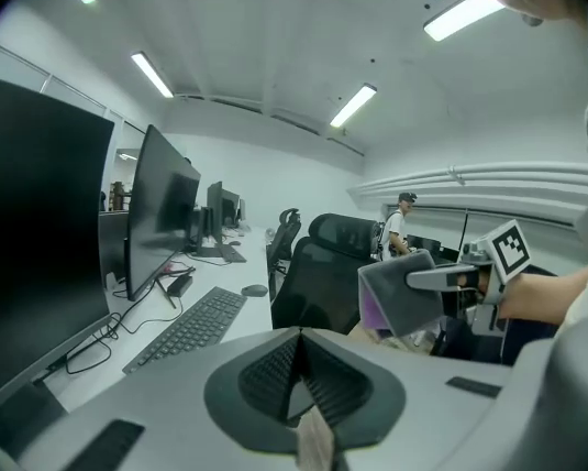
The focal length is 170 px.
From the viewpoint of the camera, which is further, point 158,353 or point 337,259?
point 337,259

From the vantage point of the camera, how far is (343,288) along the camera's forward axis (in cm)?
61.8

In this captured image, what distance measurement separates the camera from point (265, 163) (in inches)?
153.83

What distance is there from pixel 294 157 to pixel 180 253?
3.850 m

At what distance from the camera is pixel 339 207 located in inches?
174.13

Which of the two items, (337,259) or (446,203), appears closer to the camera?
(337,259)

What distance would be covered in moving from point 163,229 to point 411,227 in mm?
3721

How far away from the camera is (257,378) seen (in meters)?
0.060

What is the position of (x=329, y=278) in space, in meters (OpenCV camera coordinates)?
(0.150, 0.185, 0.680)

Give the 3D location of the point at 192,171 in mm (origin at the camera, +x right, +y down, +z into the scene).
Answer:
(-435, -283, 638)

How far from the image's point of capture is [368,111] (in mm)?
2816

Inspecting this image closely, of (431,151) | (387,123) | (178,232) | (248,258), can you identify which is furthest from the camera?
(387,123)

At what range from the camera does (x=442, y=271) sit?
0.609ft

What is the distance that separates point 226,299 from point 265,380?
0.512 m

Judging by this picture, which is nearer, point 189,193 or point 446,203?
point 189,193

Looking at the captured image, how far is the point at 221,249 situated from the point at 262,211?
2.921 m

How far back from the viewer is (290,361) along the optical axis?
87 millimetres

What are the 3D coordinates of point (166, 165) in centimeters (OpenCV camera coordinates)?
(-33.5, -18.9, 36.3)

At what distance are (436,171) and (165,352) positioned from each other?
298.6 centimetres

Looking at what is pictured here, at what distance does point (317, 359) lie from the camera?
7.9 centimetres

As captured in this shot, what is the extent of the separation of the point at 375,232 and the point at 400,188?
3017 millimetres

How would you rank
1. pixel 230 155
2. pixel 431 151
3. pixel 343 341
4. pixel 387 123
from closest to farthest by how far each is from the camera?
pixel 343 341
pixel 431 151
pixel 387 123
pixel 230 155

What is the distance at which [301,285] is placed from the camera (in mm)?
775
